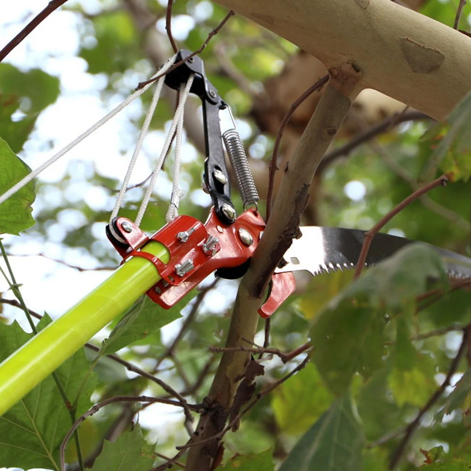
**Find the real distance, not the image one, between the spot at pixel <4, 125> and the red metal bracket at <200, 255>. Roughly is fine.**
About 353 mm.

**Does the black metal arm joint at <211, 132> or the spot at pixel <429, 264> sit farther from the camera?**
The black metal arm joint at <211, 132>.

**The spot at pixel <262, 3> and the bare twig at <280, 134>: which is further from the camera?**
The bare twig at <280, 134>.

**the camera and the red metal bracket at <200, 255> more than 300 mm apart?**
Yes.

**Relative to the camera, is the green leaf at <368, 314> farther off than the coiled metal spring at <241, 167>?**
No.

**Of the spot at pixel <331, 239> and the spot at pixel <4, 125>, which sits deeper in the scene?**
The spot at pixel <4, 125>.

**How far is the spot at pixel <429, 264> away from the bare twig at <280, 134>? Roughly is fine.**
About 250 mm.

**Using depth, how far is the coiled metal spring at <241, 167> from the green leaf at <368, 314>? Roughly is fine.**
About 212 mm.

